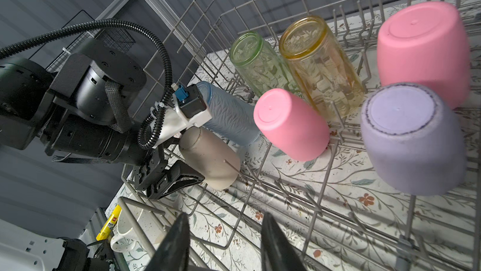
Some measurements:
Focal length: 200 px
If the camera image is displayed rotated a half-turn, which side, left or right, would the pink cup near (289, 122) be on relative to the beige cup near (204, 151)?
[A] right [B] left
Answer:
B
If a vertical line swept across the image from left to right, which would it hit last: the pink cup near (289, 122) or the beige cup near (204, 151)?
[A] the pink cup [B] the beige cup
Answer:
A
